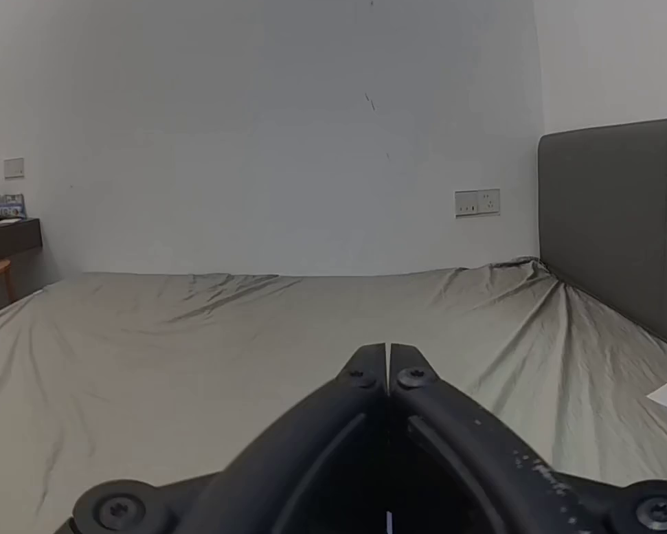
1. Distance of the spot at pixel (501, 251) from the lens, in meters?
Roughly 1.423 m.
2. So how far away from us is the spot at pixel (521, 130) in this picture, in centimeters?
Roughly 129.1 cm.
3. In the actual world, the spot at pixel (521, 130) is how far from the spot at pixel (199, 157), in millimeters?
Roughly 1254 mm.
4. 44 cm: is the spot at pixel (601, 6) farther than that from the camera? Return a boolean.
True
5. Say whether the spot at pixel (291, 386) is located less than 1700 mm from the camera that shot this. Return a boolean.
True
